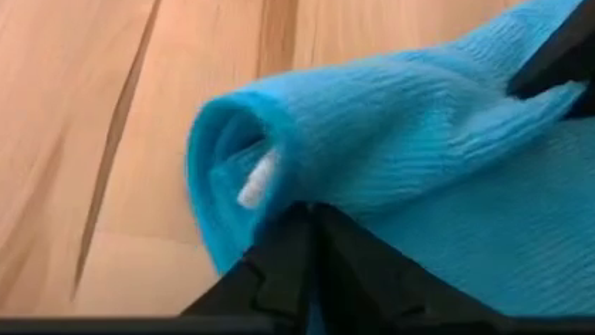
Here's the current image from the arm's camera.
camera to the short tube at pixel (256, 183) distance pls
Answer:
99 millimetres.
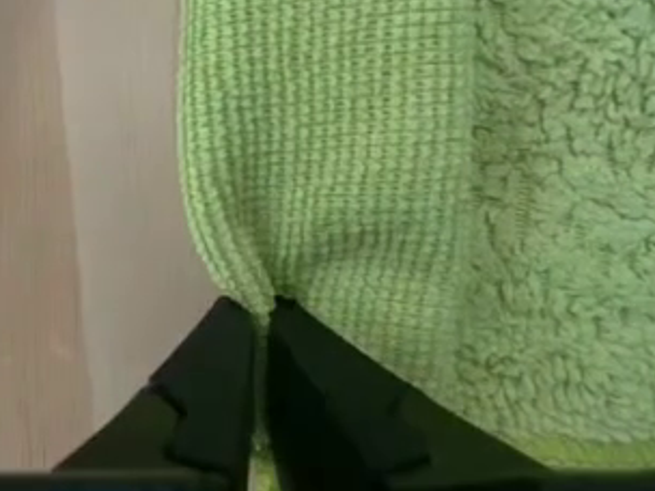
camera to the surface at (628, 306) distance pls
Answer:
113 millimetres.
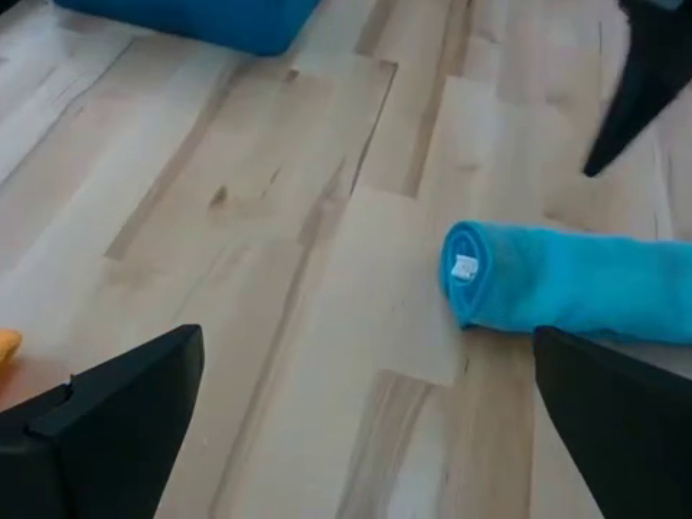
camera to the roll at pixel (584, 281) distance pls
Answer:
252 millimetres.
